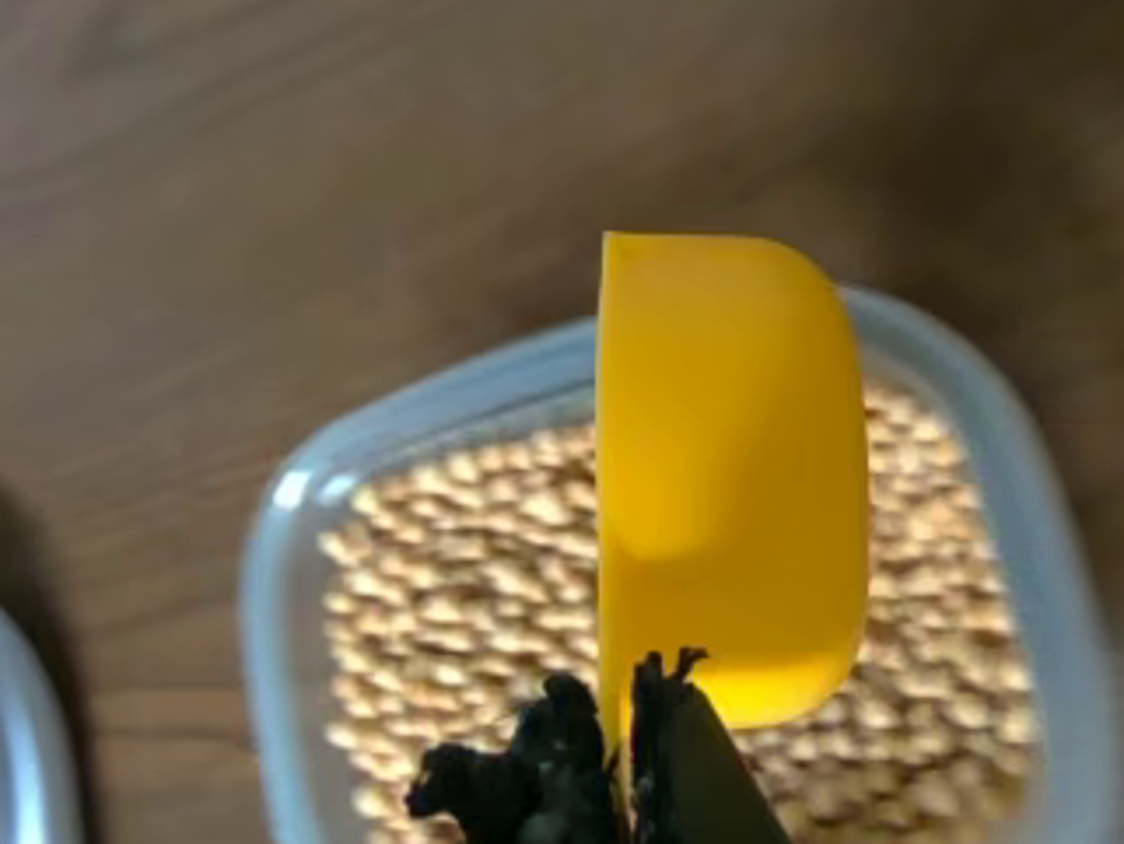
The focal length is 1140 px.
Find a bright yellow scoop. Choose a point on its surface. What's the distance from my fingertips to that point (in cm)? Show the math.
Where the fingertips would meet: at (582, 796), depth ≈ 9.5 cm
Bright yellow scoop: at (730, 439), depth ≈ 11.9 cm
Ahead = object depth − fingertip depth = 11.9 − 9.5 = 2.4 cm
Right of the fingertips ≈ 1.5 cm
Down from the fingertips ≈ -2.9 cm
Total distance = √(ahead² + right² + down²) = √(2.4² + 1.5² + (-2.9)²) = 4.1 cm
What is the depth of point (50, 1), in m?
0.402
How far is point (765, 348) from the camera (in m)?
0.124
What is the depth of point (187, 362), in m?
0.356
